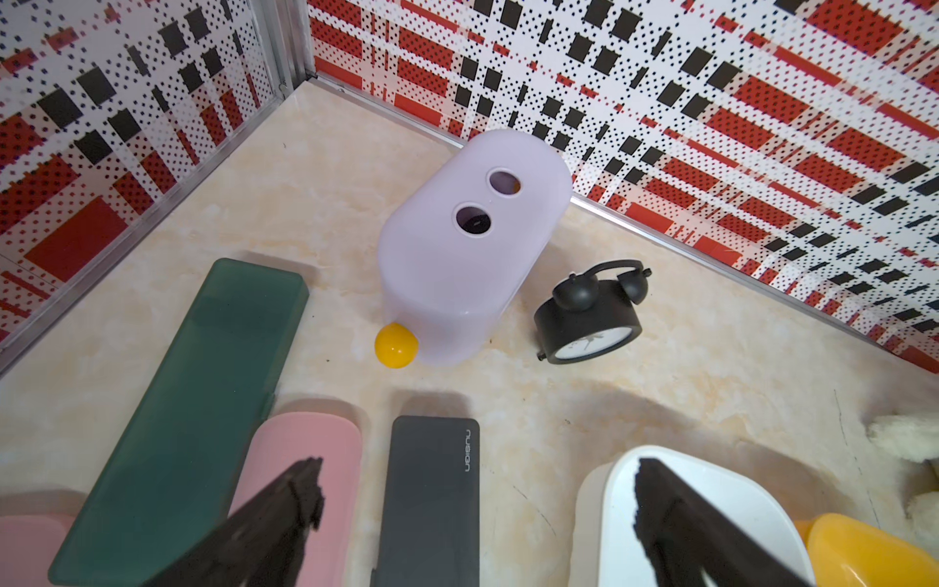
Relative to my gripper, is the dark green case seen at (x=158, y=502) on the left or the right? left
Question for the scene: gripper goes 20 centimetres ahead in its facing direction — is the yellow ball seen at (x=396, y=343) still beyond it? no
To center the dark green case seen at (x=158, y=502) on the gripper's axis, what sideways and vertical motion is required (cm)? left by 19.2 centimetres and down by 10.9 centimetres
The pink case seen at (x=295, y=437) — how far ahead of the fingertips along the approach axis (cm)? approximately 10.7 centimetres
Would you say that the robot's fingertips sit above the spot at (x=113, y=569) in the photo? yes
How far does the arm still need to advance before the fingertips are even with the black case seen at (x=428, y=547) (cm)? approximately 6.2 centimetres
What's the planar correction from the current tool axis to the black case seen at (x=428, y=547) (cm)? left by 3.1 centimetres and down by 15.6 centimetres
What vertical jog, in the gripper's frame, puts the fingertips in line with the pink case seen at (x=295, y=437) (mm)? down by 110 millimetres
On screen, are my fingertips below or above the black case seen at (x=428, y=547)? above
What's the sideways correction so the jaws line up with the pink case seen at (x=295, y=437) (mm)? left by 131 millimetres
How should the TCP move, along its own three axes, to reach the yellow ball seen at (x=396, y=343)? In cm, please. left by 5.5 centimetres, down by 4.8 centimetres and forward by 12.8 centimetres
